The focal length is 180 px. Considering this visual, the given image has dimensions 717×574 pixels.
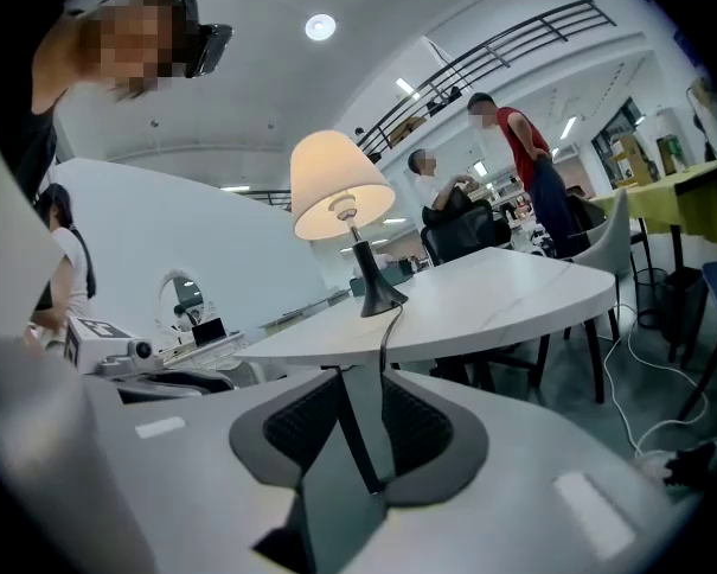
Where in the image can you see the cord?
(388,330)

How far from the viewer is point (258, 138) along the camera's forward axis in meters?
3.509

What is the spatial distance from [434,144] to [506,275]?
128.67 inches

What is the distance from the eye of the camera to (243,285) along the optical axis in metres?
1.756

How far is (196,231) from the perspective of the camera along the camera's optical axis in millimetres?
1524

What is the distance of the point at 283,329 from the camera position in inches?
57.88

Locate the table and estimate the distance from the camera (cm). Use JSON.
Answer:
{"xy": [505, 295], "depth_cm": 14.5}

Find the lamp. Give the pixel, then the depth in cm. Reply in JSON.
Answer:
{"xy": [343, 184], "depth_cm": 24.0}

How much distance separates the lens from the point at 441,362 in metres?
0.298

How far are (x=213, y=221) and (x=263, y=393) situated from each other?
2416mm

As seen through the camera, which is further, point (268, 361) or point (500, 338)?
point (268, 361)

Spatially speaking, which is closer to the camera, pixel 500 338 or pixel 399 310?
pixel 500 338

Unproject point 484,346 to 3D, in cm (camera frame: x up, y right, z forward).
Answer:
(-4.3, 8.9, 10.9)

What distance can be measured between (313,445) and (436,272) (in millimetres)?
589

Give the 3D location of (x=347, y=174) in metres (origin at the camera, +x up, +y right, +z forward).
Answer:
(0.170, -0.016, 0.246)

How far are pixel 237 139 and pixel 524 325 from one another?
19.016 ft

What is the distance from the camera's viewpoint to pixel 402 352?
0.477ft

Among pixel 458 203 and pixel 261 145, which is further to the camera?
pixel 261 145

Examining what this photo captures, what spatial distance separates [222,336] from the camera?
1.426m

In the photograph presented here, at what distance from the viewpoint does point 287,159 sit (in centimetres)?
456.4
